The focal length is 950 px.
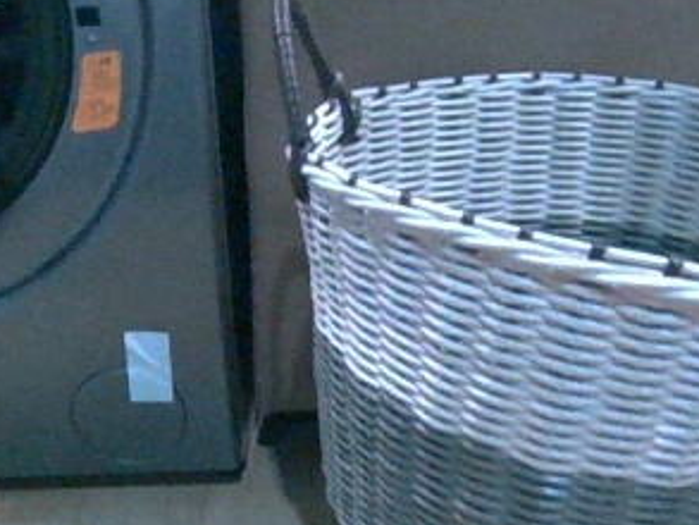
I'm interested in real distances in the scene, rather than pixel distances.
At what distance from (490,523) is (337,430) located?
114 mm

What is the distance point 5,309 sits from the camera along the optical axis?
796 millimetres

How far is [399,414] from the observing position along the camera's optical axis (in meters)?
0.515

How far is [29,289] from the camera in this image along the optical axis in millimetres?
789

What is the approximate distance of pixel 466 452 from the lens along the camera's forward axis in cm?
49.5

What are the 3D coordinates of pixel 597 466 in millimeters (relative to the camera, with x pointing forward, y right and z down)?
(469, 124, 102)

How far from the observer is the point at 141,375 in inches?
32.59

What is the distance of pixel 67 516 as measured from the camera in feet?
2.859

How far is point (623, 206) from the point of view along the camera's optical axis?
76.5cm

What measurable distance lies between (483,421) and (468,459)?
28 mm

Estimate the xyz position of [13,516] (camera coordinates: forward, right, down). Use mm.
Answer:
(872, -319, 241)

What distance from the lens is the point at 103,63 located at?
714 millimetres

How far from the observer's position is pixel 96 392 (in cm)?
83.2

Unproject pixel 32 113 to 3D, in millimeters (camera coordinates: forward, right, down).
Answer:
(731, -241, -112)

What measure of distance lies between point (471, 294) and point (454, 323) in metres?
0.020
